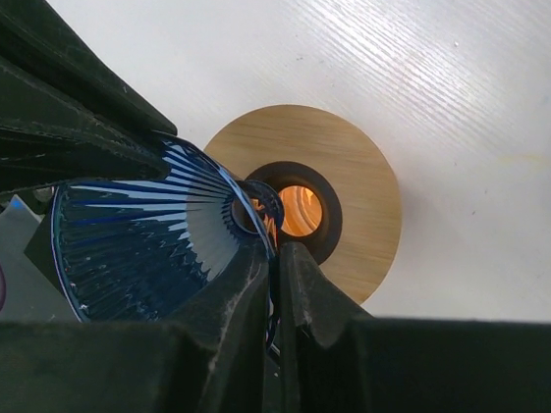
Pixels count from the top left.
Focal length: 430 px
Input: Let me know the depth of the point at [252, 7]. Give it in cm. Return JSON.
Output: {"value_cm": 36.2}
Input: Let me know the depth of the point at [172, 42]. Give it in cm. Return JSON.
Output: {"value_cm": 39.3}
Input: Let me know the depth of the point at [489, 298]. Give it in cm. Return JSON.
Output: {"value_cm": 33.1}
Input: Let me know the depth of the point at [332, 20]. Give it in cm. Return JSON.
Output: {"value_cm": 34.1}
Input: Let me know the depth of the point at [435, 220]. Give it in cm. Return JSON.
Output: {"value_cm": 33.6}
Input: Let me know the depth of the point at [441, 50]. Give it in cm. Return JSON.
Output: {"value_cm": 31.7}
